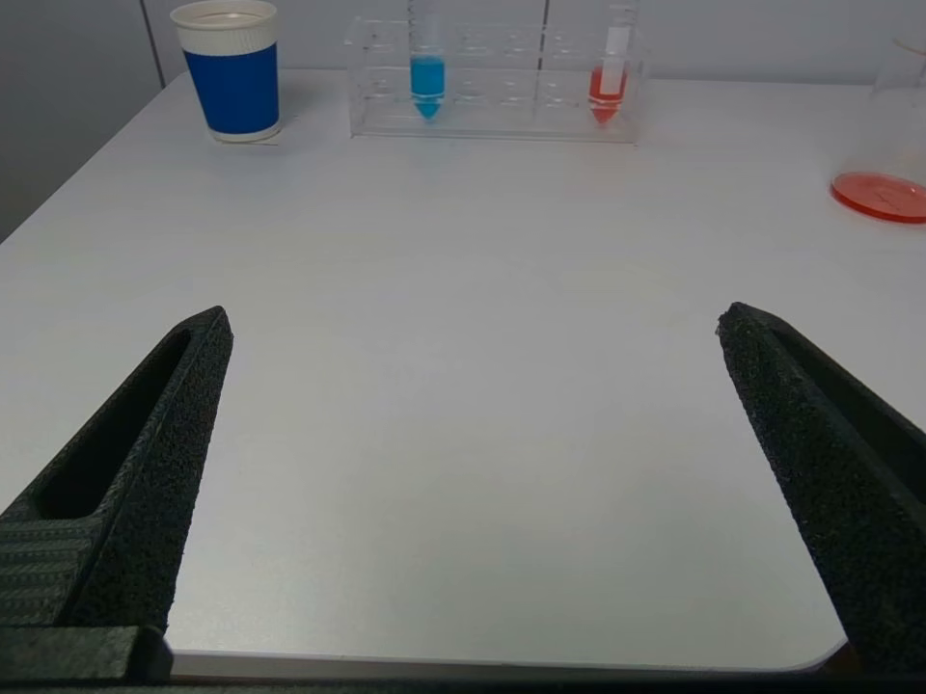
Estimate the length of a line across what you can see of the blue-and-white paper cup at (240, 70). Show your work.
Physical span ≈ 6.7 cm
Edges: (188, 72), (278, 70)
Span in the image = √((278 - 188)² + (72 - 70)²) = 90 px
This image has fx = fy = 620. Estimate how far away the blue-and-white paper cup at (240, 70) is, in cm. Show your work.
Distance = focal length · physical span / span in the image = 620 · 6.7 / 90 = 46.2 cm
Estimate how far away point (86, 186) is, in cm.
45.5
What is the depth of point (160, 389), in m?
0.10
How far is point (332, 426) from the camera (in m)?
0.28
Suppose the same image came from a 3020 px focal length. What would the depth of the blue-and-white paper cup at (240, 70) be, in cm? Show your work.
Distance = focal length · physical span / span in the image = 3020 · 6.7 / 90 = 224.8 cm
